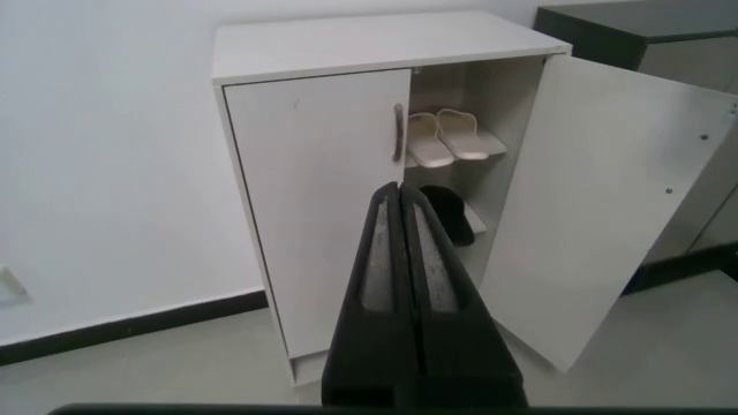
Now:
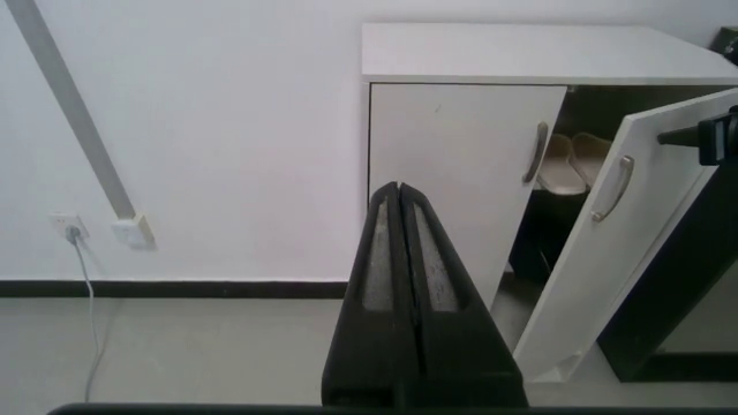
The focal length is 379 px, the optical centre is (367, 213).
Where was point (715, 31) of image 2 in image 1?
[534, 11]
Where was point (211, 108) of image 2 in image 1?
[66, 134]
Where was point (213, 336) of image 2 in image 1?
[123, 380]
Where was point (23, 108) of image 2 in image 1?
out of view
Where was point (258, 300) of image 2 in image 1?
[170, 330]
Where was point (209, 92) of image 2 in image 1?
[58, 117]
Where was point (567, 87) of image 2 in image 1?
[411, 69]
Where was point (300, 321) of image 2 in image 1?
[219, 341]
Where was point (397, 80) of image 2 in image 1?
[247, 80]
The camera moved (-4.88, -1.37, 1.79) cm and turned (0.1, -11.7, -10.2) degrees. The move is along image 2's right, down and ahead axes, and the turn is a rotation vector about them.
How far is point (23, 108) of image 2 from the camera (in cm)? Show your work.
Match in image 1: out of view, so can't triangulate
Estimated depth ≈ 69.4 cm
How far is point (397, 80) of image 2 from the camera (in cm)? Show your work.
Match in image 1: (247, 80)
Lens distortion: small
Without the rotation = (247, 80) rotated by (-0.1, 11.7, 10.2) degrees = (352, 74)
Parallax in x = 352 - 397 = -45 px
Pixels from centre = 352 - 367 = -15 px
Depth = (focal length · move right - pixels from centre · move ahead) / parallax = (379 · (-4.88) - (-15) · 1.79) / (-45) = (-1849.52 - (-26.85)) / (-45) = -1822.67 / (-45) = 40.5 cm
